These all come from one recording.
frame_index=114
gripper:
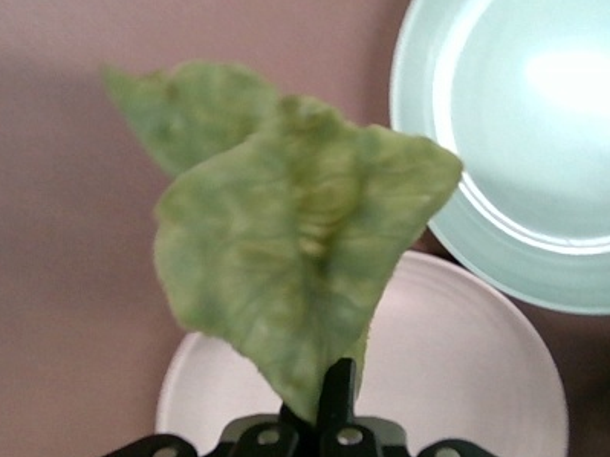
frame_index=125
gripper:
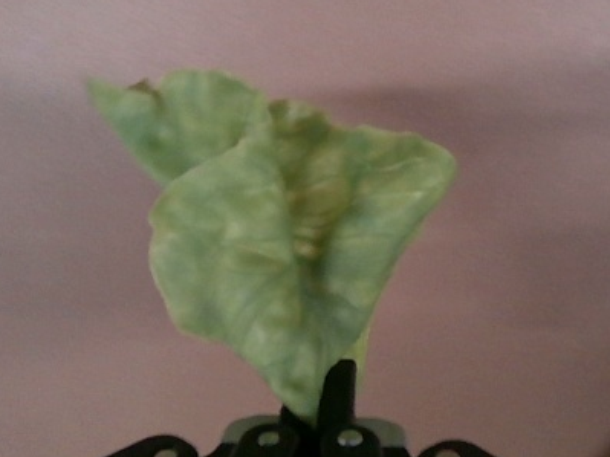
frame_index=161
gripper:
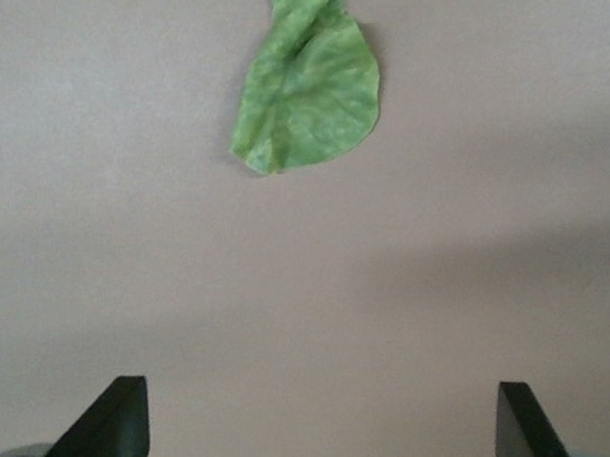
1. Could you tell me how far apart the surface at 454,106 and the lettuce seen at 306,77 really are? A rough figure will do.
It's about 0.09 metres.
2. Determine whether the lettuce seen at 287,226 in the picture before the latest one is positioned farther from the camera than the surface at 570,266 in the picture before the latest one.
Nope
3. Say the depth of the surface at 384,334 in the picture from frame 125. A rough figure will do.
Estimated at 0.31 metres.
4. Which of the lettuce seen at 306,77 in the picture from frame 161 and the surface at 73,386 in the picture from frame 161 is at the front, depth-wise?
I'd say the lettuce seen at 306,77 in the picture from frame 161.
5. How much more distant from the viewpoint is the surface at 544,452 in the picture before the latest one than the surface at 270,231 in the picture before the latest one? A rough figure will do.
0.19 metres, approximately.
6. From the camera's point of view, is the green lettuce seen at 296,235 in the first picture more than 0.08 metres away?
Yep
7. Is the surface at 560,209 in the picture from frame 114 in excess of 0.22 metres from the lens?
Yep
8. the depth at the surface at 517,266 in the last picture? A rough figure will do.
Roughly 0.37 metres.
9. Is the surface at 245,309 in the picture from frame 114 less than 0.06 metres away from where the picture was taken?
Nope
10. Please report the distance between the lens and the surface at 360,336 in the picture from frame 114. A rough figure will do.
Somewhere near 0.15 metres.
